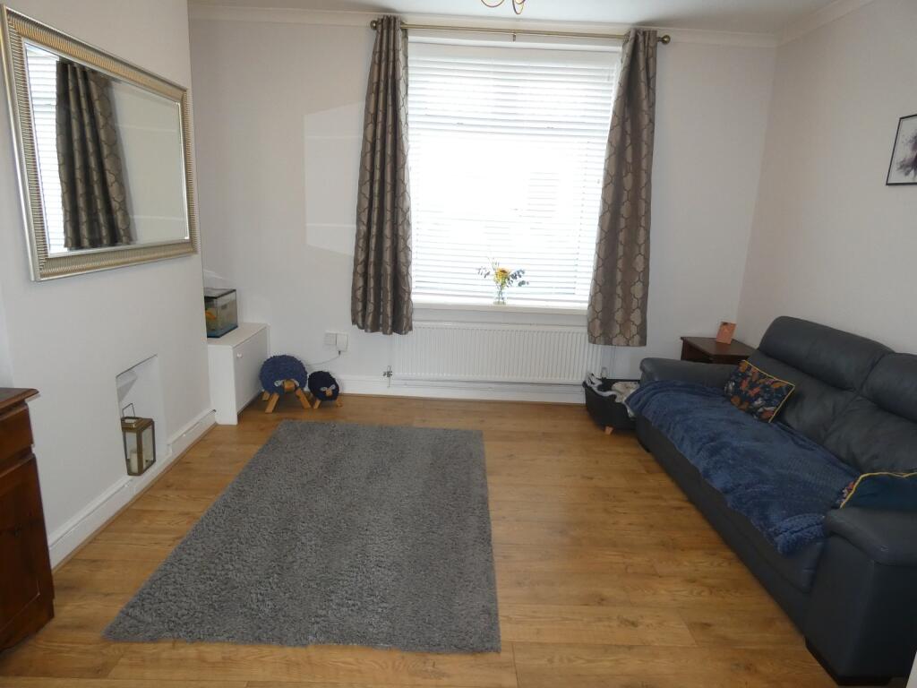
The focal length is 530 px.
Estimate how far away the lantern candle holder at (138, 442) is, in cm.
284.3
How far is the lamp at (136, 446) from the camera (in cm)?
284.3
